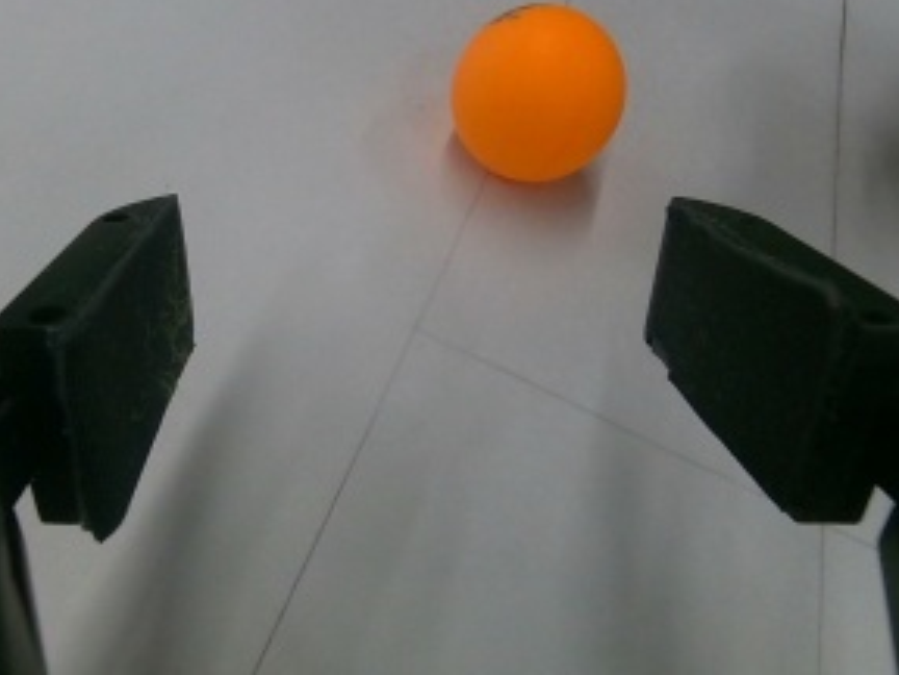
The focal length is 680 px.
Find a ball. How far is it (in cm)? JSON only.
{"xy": [535, 89], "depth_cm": 14.5}
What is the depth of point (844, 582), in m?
0.132
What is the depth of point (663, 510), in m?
0.133
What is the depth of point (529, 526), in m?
0.126
